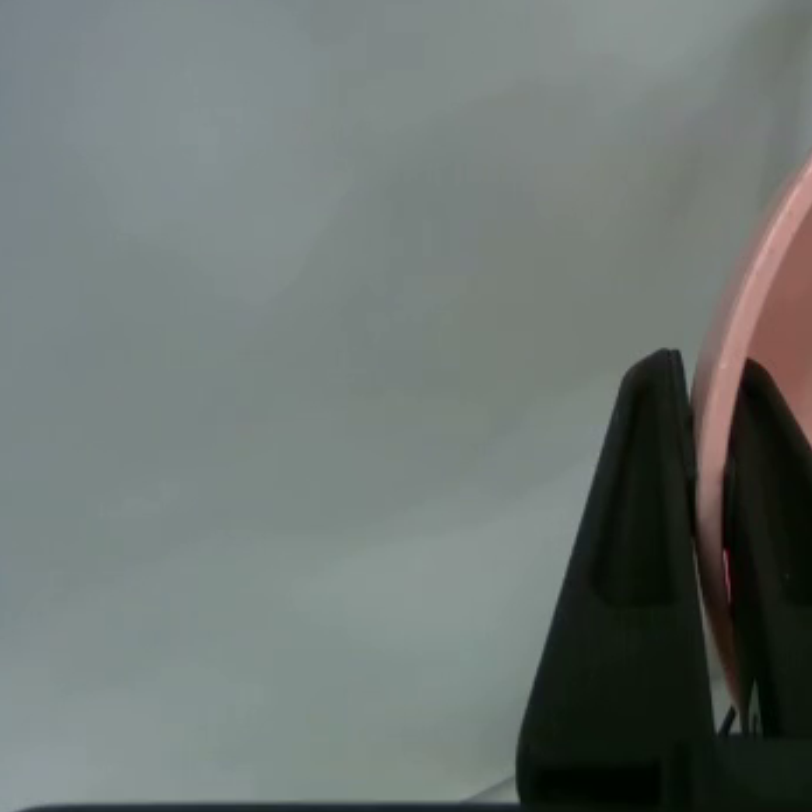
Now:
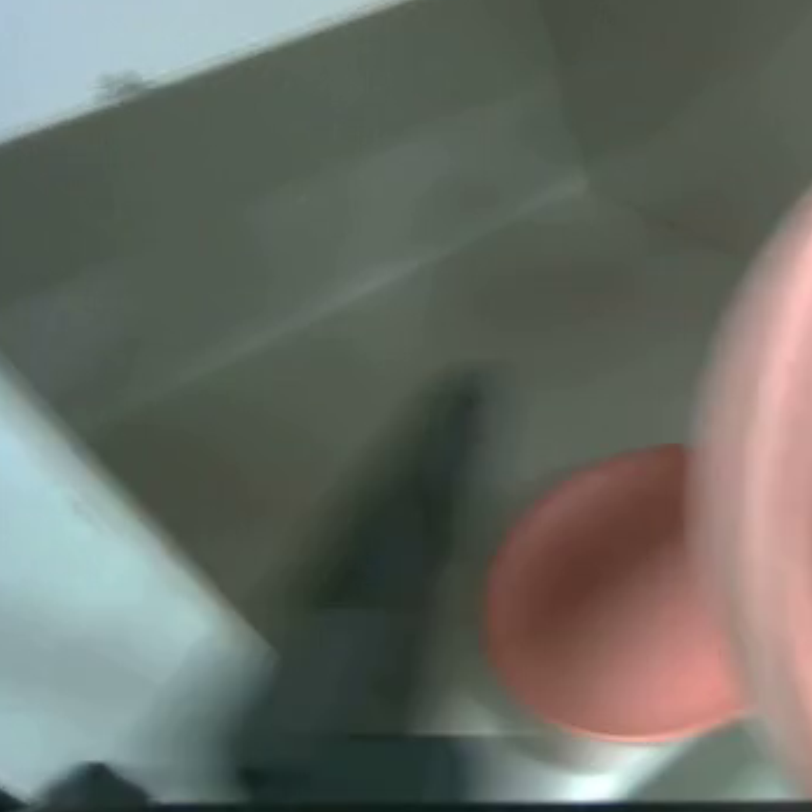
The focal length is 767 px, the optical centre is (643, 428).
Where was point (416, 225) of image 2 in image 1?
out of view
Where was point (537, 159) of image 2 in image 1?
out of view
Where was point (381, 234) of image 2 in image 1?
out of view
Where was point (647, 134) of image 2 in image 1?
out of view
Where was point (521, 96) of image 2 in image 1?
out of view
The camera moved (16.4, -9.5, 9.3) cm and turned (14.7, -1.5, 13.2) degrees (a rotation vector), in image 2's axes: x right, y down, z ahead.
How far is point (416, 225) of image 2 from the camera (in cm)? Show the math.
Match in image 1: out of view, so can't triangulate
Depth by eye ~ 69.7 cm
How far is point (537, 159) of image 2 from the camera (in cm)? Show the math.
Match in image 1: out of view, so can't triangulate
Depth by eye ~ 73.7 cm
